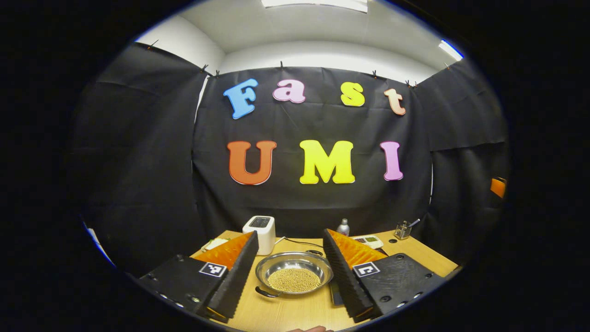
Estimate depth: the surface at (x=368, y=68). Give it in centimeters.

I'd estimate 93.2 centimeters.

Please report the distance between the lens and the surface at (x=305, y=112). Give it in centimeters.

Depth: 94.8 centimeters.

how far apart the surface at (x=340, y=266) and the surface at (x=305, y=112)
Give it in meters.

1.015 meters

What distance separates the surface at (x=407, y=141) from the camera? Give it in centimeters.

82.0 centimeters from the camera.

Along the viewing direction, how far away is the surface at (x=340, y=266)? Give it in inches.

3.2 inches.

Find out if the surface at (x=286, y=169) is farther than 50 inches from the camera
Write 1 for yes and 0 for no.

0

